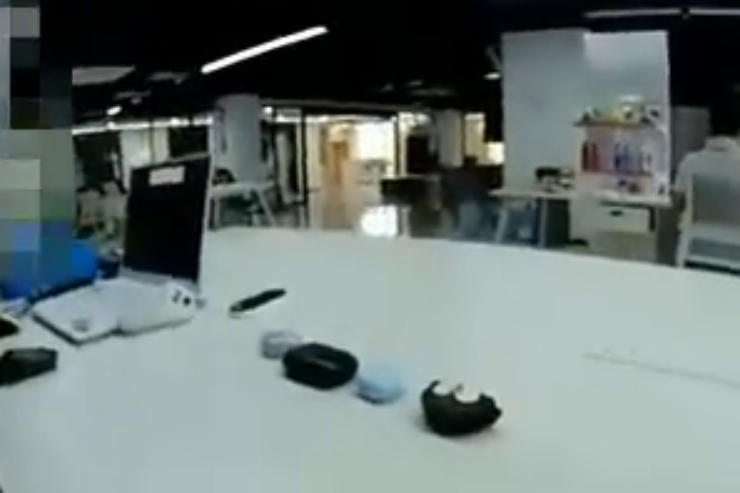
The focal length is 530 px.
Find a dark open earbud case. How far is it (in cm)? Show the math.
Position in the image: (459, 407)
Edge pixels: (422, 409), (499, 409)
Apparent size = 499 − 422 = 77 px
Physical size ≈ 6.6 cm
Depth = focal length × physical size ÷ apparent size = 530 × 6.6 ÷ 77 = 45.4 cm
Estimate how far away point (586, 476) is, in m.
0.374
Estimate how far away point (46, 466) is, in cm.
36.1
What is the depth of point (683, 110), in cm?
469.7
